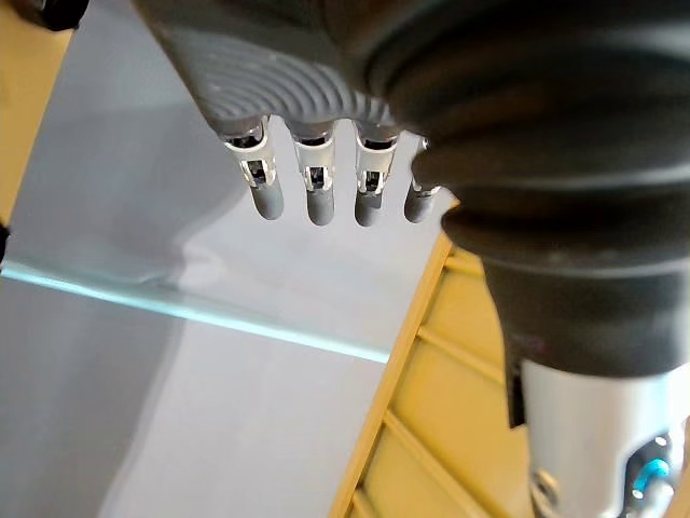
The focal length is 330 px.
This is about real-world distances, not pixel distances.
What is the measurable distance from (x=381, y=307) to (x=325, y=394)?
11.00 inches

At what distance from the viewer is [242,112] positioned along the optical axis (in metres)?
0.080

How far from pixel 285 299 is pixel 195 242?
234 mm

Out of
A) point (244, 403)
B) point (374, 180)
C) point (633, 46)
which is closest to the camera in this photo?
point (633, 46)

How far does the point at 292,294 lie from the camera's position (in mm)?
792

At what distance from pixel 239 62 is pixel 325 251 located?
735 mm

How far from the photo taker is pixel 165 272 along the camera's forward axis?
67.9 centimetres

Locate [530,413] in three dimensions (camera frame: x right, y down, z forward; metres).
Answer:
(0.034, 0.028, 0.062)

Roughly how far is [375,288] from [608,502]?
81.8 centimetres

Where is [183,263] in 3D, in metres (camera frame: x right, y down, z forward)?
(-0.358, -0.012, 0.688)

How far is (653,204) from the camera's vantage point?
1.67 inches

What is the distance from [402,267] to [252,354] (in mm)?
441

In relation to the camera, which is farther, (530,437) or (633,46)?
(530,437)

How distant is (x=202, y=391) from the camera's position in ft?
2.480

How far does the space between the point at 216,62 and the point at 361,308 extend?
824 mm

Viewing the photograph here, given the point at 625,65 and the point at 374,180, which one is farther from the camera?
the point at 374,180

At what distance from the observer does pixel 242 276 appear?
2.424 feet

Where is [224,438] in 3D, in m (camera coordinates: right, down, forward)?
(-0.318, 0.416, 0.806)

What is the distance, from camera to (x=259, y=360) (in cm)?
78.9

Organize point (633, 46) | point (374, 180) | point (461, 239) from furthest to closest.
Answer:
point (374, 180), point (461, 239), point (633, 46)

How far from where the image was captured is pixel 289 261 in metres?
0.769

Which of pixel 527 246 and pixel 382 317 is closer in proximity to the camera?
pixel 527 246

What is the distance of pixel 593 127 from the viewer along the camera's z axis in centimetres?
4.1
